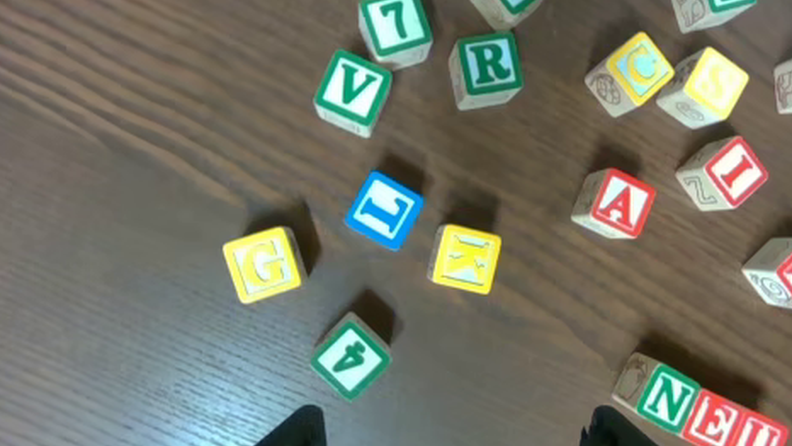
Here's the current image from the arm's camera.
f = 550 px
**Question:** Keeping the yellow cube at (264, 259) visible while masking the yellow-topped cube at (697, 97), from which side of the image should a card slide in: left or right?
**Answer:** right

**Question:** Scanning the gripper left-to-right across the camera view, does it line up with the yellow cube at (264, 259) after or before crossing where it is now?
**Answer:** before

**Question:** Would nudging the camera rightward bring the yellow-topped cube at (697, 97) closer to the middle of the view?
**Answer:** yes

